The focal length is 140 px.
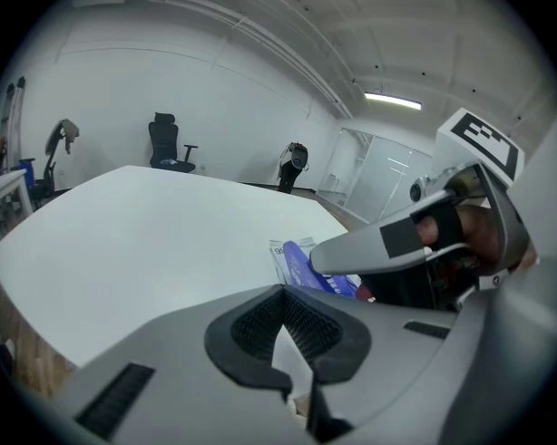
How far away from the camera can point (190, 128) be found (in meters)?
1.684

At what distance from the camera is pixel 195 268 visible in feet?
0.572

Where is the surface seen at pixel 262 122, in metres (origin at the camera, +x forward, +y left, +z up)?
(2.374, 0.325, 2.007)

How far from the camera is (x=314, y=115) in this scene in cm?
299.9

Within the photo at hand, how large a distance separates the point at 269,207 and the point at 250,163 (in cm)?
269.8

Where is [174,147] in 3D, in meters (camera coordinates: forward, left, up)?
(1.611, 1.566, 1.127)

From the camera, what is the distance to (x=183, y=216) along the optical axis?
262 mm

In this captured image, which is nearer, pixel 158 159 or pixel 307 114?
pixel 158 159

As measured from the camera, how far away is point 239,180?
9.298ft

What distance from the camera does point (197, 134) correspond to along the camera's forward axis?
180.5 cm

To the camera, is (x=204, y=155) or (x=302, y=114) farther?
(x=302, y=114)

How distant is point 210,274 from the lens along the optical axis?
0.578 ft

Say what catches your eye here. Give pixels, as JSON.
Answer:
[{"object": "pack", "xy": [297, 256]}]

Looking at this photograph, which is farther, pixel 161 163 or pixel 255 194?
pixel 161 163

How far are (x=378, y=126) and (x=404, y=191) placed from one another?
1.936 metres

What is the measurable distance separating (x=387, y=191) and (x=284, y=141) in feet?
9.705

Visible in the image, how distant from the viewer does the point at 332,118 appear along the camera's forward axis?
3.425m

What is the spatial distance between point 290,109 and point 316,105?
94.1 cm
